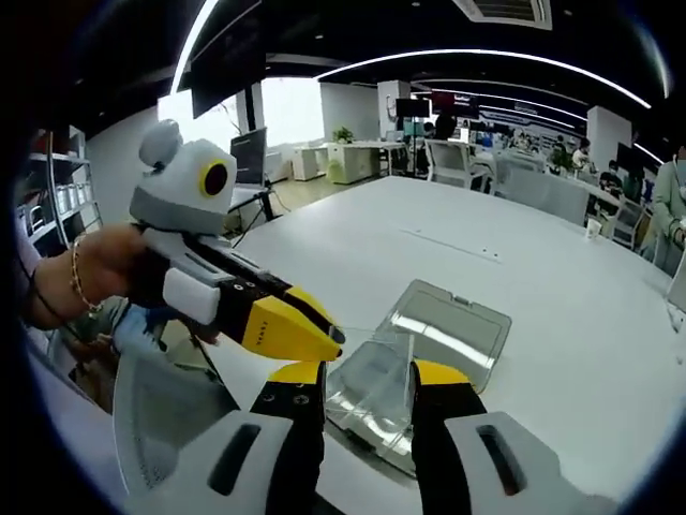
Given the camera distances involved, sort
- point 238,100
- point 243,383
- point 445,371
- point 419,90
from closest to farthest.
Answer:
point 445,371 < point 243,383 < point 238,100 < point 419,90

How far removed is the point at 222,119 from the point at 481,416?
16.397ft

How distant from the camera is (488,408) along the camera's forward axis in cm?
21.7

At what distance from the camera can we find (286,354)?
10.1cm

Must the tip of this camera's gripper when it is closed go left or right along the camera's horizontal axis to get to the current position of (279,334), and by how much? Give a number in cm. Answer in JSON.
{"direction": "left", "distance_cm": 5.0}

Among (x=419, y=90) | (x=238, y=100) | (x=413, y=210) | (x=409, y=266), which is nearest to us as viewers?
(x=409, y=266)

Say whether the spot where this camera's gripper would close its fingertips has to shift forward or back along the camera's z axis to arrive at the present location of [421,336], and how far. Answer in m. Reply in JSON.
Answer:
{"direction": "forward", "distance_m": 0.162}

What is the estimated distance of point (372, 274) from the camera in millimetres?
488

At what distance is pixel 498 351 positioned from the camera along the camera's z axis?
0.775ft

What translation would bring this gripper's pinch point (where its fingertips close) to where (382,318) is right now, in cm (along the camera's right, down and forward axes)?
(2.8, 4.2, 25.2)

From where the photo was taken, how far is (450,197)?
36.31 inches

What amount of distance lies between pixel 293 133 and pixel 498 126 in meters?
5.295

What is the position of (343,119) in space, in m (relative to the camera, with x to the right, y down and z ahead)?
(-0.415, -3.689, 5.048)

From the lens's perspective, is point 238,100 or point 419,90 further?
point 419,90

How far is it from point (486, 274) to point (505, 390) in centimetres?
28.5

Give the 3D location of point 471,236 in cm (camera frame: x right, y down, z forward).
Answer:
(33.0, -7.4, 61.0)

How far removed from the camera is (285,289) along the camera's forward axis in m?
0.135

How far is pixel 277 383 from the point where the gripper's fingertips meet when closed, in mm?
67

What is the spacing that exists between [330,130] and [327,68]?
5.523 ft

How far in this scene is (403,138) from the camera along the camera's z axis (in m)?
3.920

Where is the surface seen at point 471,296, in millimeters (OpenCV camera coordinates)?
(219, 69, 403)

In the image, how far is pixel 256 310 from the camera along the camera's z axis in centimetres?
9.5

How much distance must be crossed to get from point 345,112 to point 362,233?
19.008 feet

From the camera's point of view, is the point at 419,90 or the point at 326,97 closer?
the point at 326,97

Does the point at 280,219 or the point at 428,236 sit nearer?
the point at 428,236

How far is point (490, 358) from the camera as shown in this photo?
235mm

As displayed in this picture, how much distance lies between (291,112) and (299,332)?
552.8 centimetres
